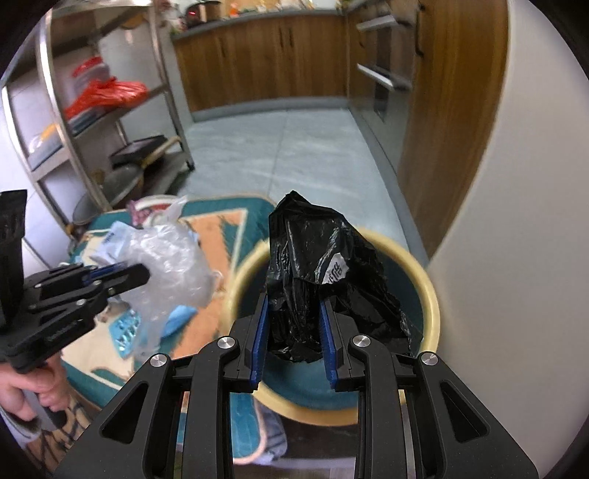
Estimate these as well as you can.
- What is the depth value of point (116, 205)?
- 51.6cm.
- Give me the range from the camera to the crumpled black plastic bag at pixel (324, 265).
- 11.3cm.
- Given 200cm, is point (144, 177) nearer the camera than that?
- Yes.
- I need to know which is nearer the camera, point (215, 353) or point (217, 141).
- Point (215, 353).
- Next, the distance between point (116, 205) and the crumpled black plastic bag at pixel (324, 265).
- 69.1cm.
